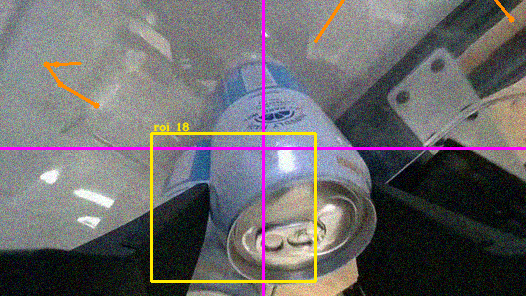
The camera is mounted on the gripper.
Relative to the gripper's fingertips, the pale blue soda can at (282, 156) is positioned 0.5 centimeters to the left, 2.3 centimeters up and 1.5 centimeters back.
